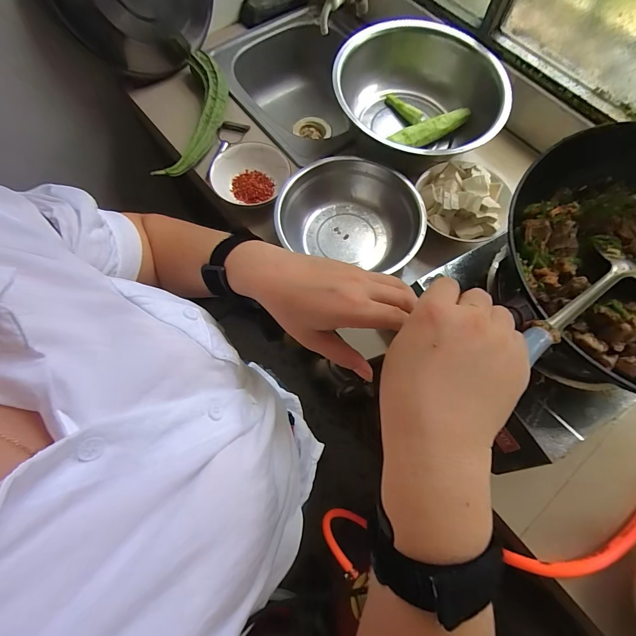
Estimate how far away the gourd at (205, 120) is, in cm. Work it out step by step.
Edges: (206, 53), (166, 176)
Physical span ≈ 26.5 cm
Span in pixels = sqrt((206 - 166)^2 + (176 - 53)^2) = 129 px
Focal length ≈ 330 px
Distance = focal length * physical span / span in pixels = 330 * 26.5 / 129 = 67.8 cm
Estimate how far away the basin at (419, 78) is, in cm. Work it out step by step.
Edges: (332, 86), (511, 86)
Physical span ≈ 36.1 cm
Span in pixels = 511 - 332 = 179 px
Distance = focal length * physical span / span in pixels = 330 * 36.1 / 179 = 66.6 cm
